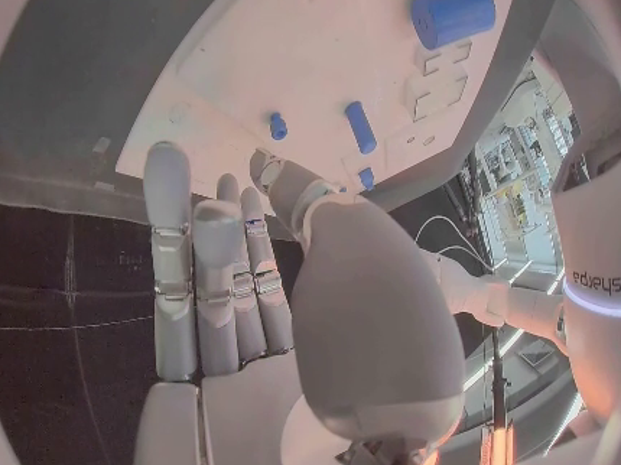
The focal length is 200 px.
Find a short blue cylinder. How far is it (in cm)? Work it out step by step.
Pixel: (363, 133)
Opposite edges: (351, 103), (370, 152)
Size in the image = sqrt((370 - 351)**2 + (152 - 103)**2) = 53 px
Physical size ~ 4.3 cm
Distance from the camera = focal length * physical size / size in the image = 200 * 4.3 / 53 = 16.2 cm
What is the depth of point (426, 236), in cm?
71.9
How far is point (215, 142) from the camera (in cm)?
17.4
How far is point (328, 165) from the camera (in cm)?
26.8
